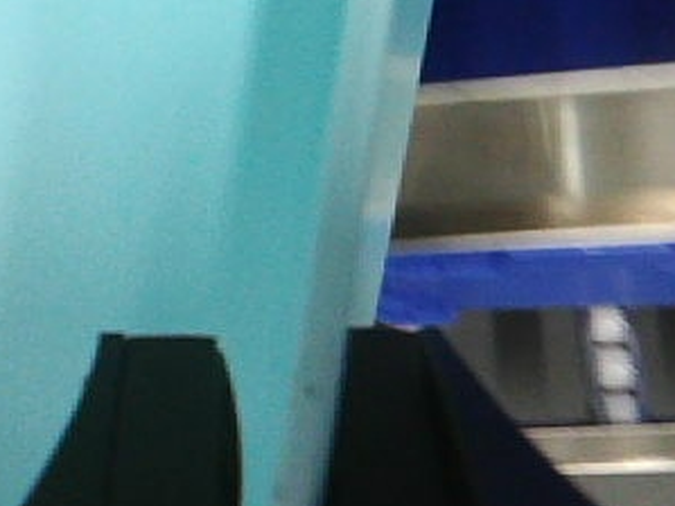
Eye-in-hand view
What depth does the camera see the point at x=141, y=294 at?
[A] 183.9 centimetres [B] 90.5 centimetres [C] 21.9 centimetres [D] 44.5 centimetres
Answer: [C] 21.9 centimetres
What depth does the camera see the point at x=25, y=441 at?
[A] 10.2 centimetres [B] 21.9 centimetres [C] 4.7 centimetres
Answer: [B] 21.9 centimetres
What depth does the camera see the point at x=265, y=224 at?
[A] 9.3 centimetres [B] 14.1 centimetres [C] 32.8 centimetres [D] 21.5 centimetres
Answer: [D] 21.5 centimetres
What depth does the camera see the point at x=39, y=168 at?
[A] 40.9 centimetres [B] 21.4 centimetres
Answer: [B] 21.4 centimetres
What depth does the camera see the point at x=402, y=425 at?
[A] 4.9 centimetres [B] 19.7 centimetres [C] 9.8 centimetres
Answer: [C] 9.8 centimetres
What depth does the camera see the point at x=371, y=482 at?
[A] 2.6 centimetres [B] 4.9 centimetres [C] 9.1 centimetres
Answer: [C] 9.1 centimetres
